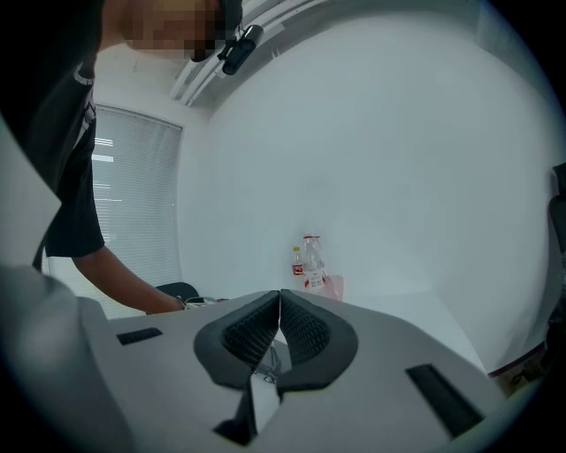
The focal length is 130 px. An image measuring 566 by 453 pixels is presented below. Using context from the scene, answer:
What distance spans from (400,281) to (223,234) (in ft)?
3.471

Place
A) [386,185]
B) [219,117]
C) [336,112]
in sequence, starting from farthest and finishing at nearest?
[219,117] > [336,112] > [386,185]

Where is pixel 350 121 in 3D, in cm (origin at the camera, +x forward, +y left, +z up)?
(46.7, -30.9, 46.2)

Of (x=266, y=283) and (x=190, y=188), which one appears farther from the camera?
(x=190, y=188)

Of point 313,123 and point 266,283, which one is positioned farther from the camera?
point 266,283

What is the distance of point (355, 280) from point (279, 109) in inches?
40.69

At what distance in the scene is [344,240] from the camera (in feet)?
1.687

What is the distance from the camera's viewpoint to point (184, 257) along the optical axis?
101.9 centimetres

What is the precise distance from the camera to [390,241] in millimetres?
416

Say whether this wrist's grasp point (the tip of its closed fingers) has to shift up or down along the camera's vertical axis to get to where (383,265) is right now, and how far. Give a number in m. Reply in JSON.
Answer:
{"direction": "down", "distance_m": 0.102}

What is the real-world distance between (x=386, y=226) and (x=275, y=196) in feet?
1.731

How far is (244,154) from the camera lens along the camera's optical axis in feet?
2.778

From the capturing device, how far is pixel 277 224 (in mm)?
687

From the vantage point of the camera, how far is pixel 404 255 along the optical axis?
385mm

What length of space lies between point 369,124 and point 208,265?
1401 millimetres

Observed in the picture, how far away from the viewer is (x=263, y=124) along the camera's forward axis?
2.508ft

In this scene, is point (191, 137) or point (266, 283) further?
point (191, 137)

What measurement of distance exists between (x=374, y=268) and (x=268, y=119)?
1.017 m

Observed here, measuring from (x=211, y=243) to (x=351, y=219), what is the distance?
1027mm

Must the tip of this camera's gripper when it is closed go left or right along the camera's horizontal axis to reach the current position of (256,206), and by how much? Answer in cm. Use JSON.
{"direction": "left", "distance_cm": 13.4}

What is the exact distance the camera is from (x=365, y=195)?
1.514 ft

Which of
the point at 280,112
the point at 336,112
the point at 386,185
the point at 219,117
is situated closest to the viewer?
the point at 386,185

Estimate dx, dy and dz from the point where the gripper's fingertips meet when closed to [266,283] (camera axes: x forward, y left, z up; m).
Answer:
(0.617, 0.076, -0.278)

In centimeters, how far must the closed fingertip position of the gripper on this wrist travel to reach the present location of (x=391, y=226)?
51.8

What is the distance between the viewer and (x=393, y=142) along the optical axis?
38.1cm

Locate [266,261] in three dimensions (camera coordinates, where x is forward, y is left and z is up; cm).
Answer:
(72.4, 8.1, -20.0)

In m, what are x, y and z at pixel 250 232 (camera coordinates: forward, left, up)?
(0.790, 0.183, -0.041)
